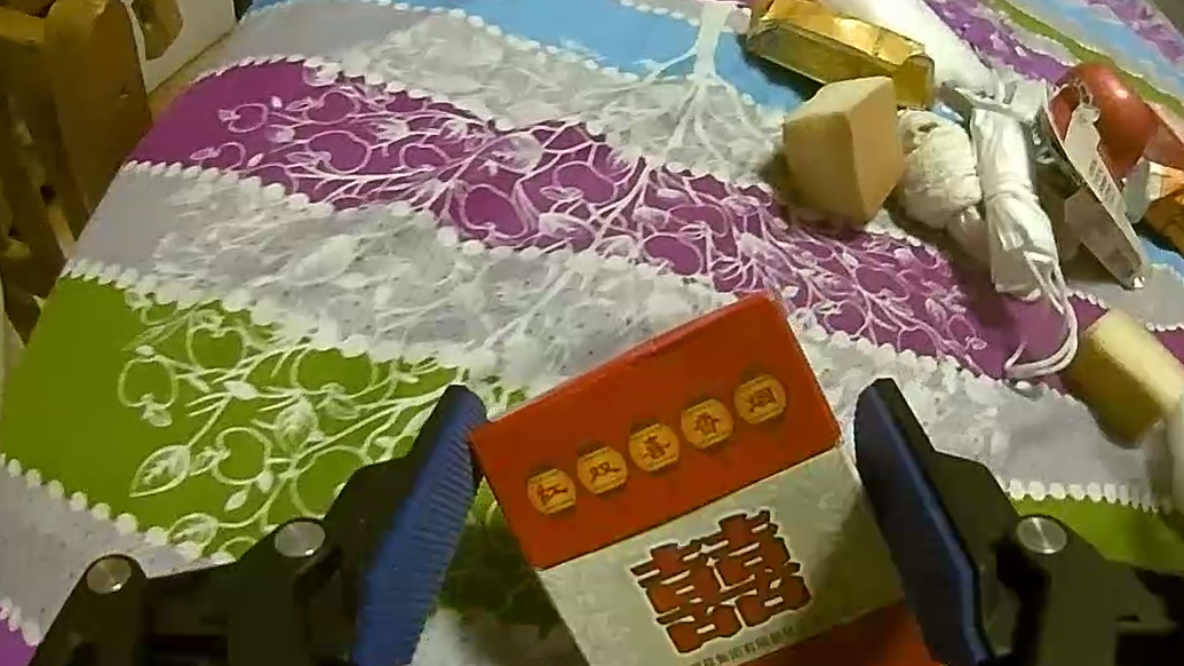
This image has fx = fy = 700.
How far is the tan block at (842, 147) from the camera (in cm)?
27.0
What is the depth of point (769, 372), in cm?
11.1
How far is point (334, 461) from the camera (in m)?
0.142
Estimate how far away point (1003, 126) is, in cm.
28.7
